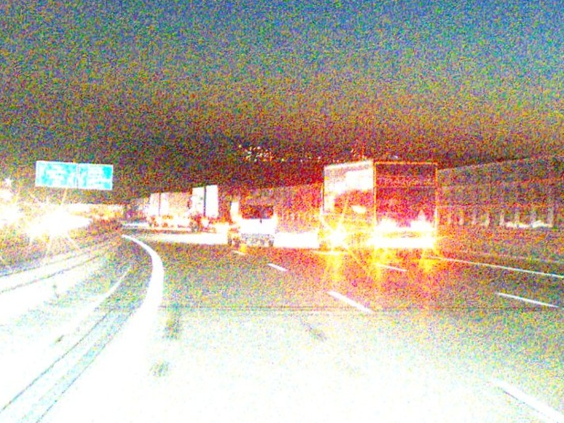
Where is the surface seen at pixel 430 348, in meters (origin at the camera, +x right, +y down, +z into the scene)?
(1.95, 1.71, 18.17)

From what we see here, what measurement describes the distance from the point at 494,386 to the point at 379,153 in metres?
39.7

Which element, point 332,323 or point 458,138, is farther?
point 458,138

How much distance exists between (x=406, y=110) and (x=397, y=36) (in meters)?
2.73

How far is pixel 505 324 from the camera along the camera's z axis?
22485 mm

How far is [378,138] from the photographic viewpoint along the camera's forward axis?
175 ft

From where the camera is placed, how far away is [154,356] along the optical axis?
1674cm

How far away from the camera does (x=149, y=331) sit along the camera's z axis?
68.6 feet

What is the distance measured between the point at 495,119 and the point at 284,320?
31.2 metres

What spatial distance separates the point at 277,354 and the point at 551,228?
138ft

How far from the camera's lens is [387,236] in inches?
2096

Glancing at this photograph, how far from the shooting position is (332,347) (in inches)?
722

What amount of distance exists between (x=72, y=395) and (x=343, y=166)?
134ft

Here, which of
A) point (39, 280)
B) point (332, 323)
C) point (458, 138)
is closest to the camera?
point (39, 280)

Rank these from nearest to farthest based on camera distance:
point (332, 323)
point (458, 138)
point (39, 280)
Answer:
point (39, 280) → point (332, 323) → point (458, 138)

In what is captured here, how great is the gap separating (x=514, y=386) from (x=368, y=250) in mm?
42520

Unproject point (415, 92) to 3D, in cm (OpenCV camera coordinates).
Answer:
(514, -439, 5344)

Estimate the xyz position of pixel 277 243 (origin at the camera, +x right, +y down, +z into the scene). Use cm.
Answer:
(-24, 154, 6980)

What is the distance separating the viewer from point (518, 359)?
16534 millimetres

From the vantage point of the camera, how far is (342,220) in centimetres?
6227

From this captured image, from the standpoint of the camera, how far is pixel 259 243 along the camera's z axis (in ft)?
230
